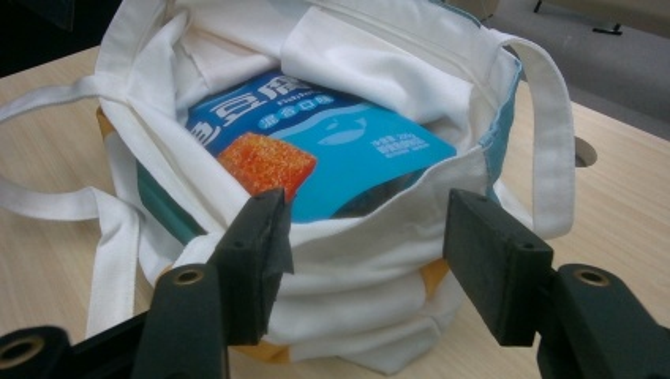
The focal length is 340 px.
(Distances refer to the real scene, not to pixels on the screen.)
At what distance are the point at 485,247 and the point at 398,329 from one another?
129 millimetres

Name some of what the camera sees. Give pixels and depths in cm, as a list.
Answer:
- packet [348, 150]: 20.5 cm

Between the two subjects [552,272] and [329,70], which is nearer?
[552,272]

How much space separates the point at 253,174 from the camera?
8.30 inches

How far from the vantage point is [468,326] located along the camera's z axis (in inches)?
9.14

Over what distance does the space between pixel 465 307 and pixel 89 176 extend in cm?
34.7

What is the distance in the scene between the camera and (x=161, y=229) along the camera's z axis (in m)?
0.232

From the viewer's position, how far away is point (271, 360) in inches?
7.08

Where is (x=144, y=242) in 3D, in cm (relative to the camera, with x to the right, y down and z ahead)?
(-12.6, 3.5, 22.6)

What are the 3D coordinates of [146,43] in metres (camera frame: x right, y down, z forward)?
(-0.155, -0.120, 0.281)

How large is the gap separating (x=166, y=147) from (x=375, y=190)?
0.129 meters

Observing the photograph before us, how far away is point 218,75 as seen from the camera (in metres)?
0.291

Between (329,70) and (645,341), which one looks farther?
(329,70)

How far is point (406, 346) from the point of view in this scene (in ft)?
0.669

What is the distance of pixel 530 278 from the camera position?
0.071m

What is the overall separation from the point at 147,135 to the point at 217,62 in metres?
0.111

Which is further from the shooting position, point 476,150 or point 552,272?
point 476,150

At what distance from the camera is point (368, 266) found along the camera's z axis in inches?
6.45
